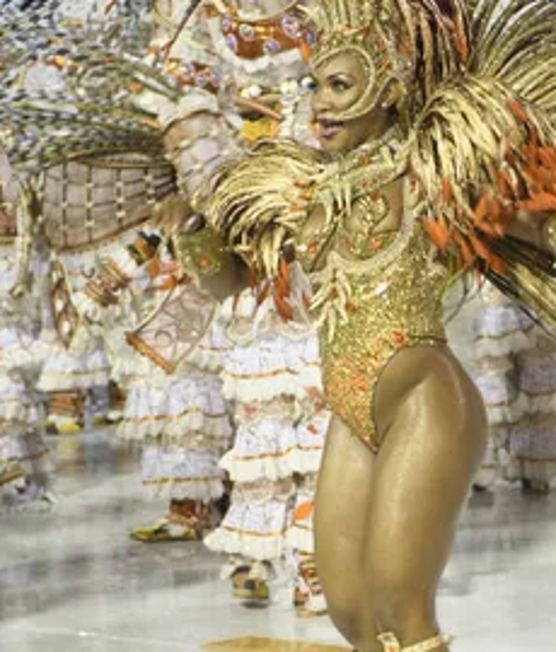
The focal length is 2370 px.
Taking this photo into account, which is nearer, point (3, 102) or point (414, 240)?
point (414, 240)

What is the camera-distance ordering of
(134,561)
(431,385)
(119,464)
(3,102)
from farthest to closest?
(119,464), (134,561), (3,102), (431,385)

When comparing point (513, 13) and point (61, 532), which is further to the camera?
point (61, 532)

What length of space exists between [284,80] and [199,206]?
2073 mm

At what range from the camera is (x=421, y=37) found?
4.37 metres

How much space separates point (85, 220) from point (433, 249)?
7.91ft

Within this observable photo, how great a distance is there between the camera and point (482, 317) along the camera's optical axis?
8591 mm

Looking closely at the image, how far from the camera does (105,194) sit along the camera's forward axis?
6.69 metres

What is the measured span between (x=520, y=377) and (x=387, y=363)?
439 centimetres

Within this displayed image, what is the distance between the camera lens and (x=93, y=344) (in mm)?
9814

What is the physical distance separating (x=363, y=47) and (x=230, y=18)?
2.00 meters

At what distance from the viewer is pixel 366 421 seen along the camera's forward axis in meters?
4.39

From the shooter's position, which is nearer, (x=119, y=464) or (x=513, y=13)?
(x=513, y=13)

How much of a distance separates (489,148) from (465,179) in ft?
0.23

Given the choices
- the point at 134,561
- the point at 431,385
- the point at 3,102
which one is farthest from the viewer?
the point at 134,561

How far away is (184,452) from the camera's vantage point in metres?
8.09

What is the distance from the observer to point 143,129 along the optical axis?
616 cm

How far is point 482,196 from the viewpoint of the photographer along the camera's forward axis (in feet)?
13.9

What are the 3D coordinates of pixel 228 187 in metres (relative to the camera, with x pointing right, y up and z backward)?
(-0.10, 0.27, -4.62)

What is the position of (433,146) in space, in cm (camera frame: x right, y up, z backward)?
(28, 33, -428)

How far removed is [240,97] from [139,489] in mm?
3456

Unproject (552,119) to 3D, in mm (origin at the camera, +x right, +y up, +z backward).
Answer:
(512, 385, -4405)

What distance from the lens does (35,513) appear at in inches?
345
